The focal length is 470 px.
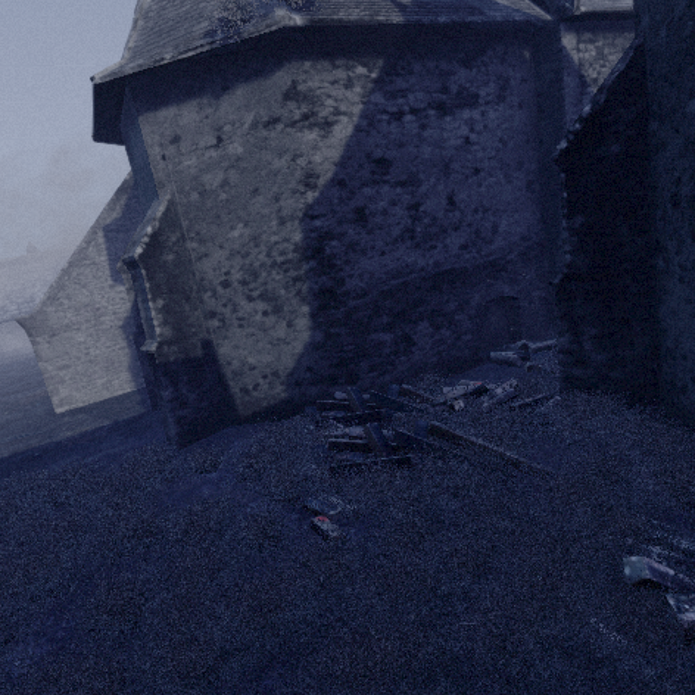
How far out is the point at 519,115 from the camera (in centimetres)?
1120

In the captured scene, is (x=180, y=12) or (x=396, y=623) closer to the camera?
(x=396, y=623)

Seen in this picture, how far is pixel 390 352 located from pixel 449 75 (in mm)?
5790

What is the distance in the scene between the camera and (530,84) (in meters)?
11.3

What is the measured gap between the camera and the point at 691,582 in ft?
13.1

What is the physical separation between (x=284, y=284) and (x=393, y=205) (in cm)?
272

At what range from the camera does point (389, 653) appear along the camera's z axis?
3.65 m

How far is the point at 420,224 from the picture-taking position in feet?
33.2

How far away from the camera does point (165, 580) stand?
192 inches

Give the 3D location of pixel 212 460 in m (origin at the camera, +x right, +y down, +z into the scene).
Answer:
(-2.45, 2.04, 8.22)

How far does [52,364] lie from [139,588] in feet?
40.6

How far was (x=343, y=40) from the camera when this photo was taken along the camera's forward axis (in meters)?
8.85

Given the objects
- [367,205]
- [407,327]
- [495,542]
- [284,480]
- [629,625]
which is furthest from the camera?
[407,327]

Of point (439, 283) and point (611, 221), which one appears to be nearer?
point (611, 221)

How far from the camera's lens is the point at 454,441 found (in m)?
7.02

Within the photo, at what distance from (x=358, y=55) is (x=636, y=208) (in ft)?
18.3

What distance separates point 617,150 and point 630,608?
5.64 m

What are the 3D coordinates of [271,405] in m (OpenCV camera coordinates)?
(-1.70, 1.29, 10.17)

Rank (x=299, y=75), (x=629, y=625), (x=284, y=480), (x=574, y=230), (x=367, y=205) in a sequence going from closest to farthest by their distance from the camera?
(x=629, y=625) → (x=284, y=480) → (x=574, y=230) → (x=299, y=75) → (x=367, y=205)

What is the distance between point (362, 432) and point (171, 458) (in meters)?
3.67

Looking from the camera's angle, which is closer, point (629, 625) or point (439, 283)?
point (629, 625)

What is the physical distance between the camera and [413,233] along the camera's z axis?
10.1 meters

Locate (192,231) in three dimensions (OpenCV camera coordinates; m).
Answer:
(-3.23, -2.37, 9.50)
